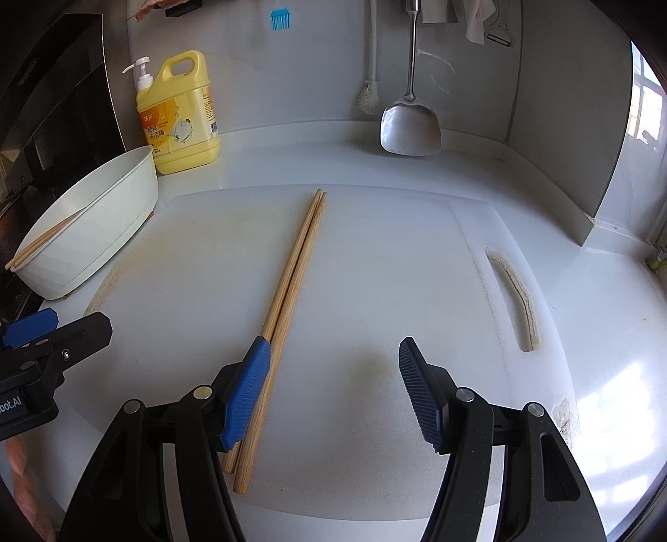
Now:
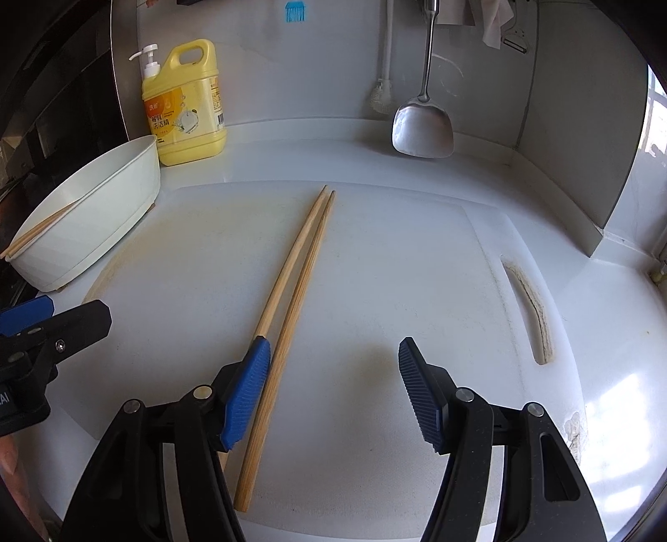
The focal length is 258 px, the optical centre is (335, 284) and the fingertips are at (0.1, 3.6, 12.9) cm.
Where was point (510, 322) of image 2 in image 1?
[494, 311]
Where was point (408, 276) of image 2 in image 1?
[397, 274]
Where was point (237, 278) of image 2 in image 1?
[235, 282]
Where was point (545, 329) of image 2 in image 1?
[532, 318]
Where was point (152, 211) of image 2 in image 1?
[151, 219]
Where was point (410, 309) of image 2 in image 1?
[401, 306]
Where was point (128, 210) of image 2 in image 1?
[128, 219]
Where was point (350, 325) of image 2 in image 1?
[344, 325]
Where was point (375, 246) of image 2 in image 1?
[365, 245]
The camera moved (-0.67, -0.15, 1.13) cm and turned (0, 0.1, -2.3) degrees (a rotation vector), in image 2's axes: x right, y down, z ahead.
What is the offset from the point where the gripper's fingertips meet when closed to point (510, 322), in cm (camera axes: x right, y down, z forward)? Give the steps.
In image 1: (494, 311)
Lens distortion: too large to triangulate
Depth by eye: about 14.0 cm
Right of the camera: about 11.6 cm
Down from the camera: about 2.5 cm
Offset = (right, down, depth) - fingertips = (11.6, 2.5, 14.0) - (0.1, 3.6, 12.9) = (11.5, -1.1, 1.1) cm
Would the fingertips close on that exact spot? no
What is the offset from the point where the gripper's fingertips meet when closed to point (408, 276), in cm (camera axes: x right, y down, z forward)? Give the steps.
In image 1: (397, 274)
Lens distortion: too large to triangulate
Depth by eye: about 16.4 cm
Right of the camera: about 4.8 cm
Down from the camera: about -0.5 cm
Offset = (right, down, depth) - fingertips = (4.8, -0.5, 16.4) - (0.1, 3.6, 12.9) = (4.7, -4.1, 3.5) cm
Would the fingertips close on that exact spot? no
